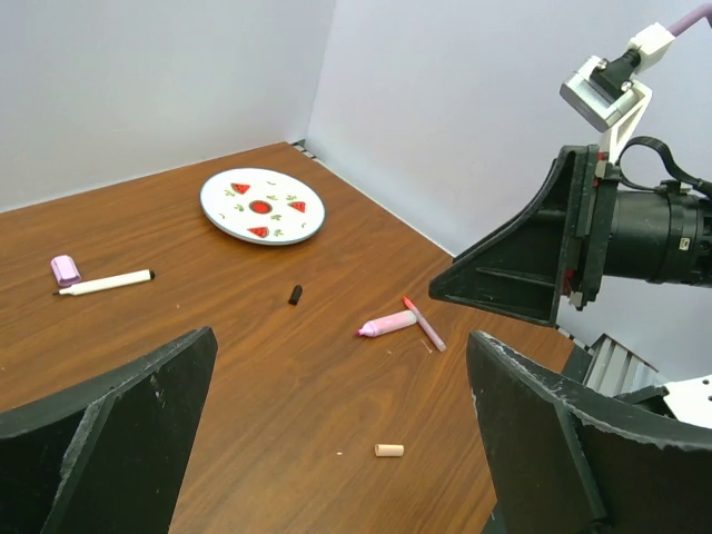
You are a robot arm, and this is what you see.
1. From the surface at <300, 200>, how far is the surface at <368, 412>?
My estimate is 0.413 meters.
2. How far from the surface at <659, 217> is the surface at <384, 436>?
Straight line: 0.363 meters.
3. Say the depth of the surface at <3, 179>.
Estimated at 0.557 meters.
